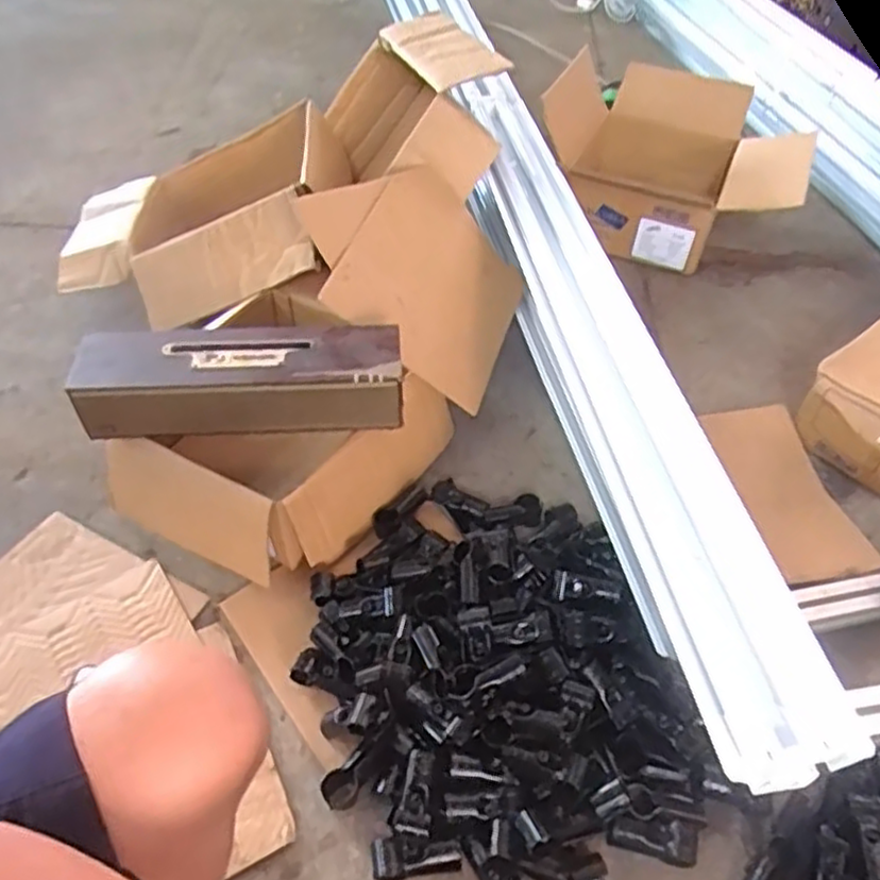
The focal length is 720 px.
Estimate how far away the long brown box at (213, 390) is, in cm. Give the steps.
Edges: (65, 388), (401, 375)
Real span ≈ 40.5 cm
Span in pixels = sqrt((401 - 65)^2 + (388 - 375)^2) = 336 px
Distance from the camera = focal length * real span / span in pixels = 720 * 40.5 / 336 = 86.8 cm
